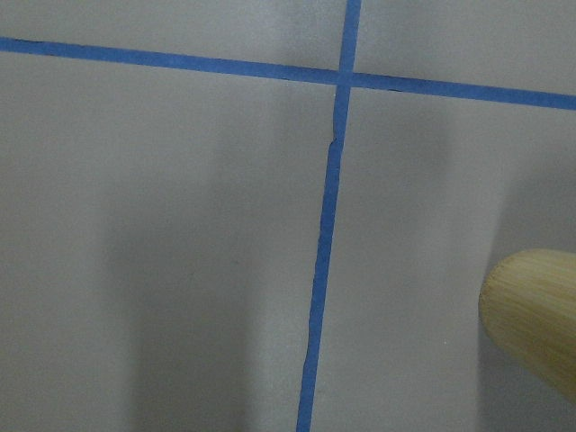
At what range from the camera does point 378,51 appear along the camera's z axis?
0.959 feet

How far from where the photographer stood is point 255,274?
0.301 m

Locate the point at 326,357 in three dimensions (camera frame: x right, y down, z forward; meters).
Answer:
(0.027, 0.104, 0.304)

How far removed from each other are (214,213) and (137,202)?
5.6 centimetres

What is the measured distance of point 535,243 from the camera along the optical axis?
11.67 inches

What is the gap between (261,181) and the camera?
0.978 feet

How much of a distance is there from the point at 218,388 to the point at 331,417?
86mm

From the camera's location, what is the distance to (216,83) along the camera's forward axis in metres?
0.295

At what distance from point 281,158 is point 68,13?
0.183 m

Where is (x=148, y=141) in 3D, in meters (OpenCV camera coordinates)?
(-0.101, -0.052, 0.298)

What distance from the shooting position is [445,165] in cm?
29.5

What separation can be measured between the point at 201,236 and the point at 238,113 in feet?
0.301

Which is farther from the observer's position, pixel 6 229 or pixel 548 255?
pixel 6 229

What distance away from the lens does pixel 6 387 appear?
30.9 cm

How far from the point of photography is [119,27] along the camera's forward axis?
29.5cm

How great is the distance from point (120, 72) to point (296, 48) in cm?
12.7

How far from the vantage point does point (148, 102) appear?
0.297m

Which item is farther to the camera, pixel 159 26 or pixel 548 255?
pixel 159 26

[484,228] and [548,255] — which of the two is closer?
[548,255]

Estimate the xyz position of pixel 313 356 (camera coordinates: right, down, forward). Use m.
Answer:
(0.018, 0.104, 0.304)

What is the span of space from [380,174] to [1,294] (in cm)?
29.1
